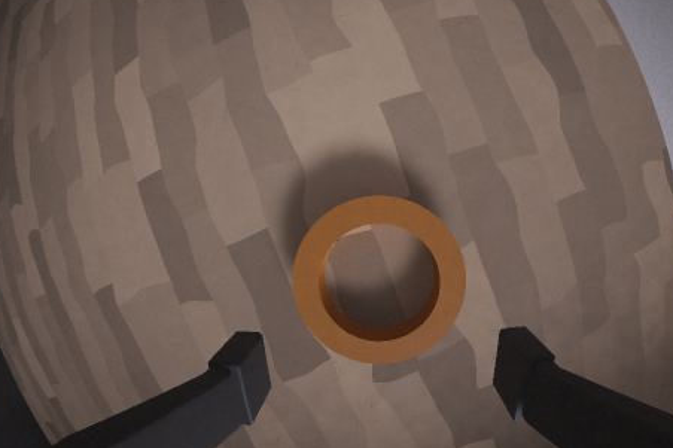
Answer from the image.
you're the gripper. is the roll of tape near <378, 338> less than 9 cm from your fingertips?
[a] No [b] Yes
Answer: a
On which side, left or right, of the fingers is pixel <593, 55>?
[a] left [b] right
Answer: b
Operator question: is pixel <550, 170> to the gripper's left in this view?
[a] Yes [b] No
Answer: b
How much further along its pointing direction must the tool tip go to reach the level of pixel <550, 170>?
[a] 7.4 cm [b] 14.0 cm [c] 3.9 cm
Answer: b
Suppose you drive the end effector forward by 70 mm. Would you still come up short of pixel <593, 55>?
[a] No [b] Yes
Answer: b
